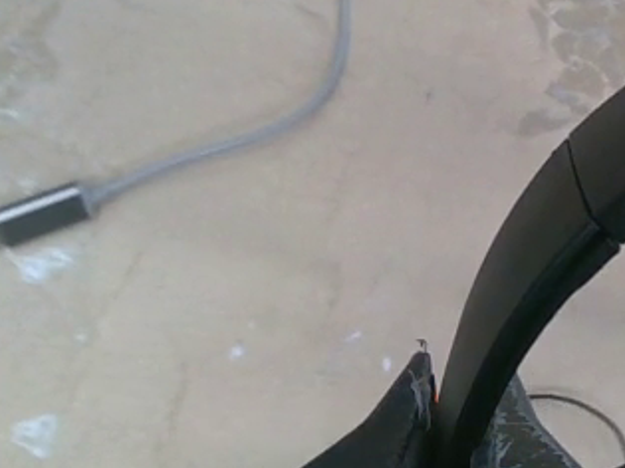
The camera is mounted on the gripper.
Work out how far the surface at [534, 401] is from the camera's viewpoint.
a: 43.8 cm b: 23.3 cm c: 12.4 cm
a

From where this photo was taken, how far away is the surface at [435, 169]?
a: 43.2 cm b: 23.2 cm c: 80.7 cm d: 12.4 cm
a

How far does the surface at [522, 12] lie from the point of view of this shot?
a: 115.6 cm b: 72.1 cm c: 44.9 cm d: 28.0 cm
c

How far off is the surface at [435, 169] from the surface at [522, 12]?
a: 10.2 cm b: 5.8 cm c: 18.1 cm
a

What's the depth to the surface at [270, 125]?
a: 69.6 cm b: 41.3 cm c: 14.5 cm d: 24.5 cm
b

